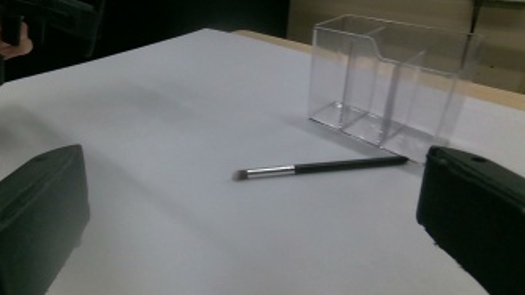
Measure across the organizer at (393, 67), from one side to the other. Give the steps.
Real span: about 11.7 cm
Edges: (379, 145), (400, 22)
Span in the image = sqrt((400 - 379)^2 + (145 - 22)^2) = 125 px
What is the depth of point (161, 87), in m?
0.47
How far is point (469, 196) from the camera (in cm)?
7.3
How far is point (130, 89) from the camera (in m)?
0.47
